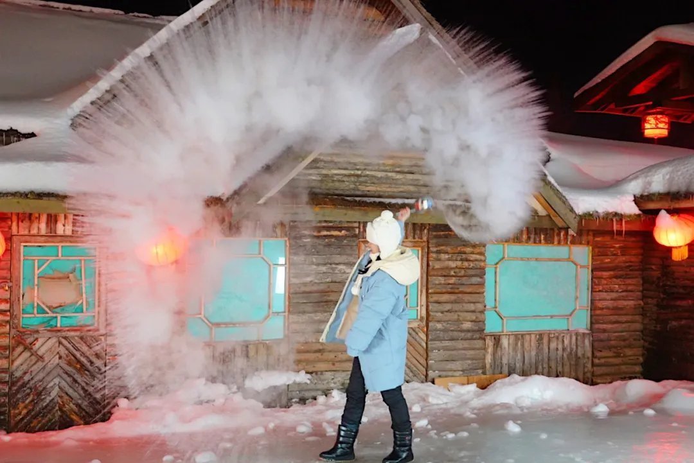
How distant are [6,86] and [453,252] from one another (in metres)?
6.94

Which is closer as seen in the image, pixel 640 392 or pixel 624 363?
pixel 640 392

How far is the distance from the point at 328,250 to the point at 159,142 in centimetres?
264

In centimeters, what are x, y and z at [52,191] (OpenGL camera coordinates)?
(-313, 43, -625)

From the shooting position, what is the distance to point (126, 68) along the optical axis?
7578 mm

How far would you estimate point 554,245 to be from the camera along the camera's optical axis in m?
9.45

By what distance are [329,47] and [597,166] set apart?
5462mm

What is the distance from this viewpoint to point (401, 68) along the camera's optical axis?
323 inches

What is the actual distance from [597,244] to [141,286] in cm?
710

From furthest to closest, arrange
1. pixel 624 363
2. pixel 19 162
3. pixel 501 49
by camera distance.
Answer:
pixel 501 49
pixel 624 363
pixel 19 162

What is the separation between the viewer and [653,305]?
9812 mm

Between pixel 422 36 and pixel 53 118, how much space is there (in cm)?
500

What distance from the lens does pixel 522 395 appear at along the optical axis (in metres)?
7.99

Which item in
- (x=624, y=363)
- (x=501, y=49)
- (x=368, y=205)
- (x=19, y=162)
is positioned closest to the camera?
(x=19, y=162)

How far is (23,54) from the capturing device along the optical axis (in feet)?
31.8

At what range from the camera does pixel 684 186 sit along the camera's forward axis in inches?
320

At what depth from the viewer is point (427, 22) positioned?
809cm

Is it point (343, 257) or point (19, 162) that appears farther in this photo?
point (343, 257)

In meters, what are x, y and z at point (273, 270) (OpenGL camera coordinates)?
(-1.00, -0.53, -8.03)

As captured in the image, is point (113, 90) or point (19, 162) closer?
point (19, 162)

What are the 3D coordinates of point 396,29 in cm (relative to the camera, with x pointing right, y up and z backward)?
(69, 285, -830)

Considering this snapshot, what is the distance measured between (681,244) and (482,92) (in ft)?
11.7

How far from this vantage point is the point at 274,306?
8047mm
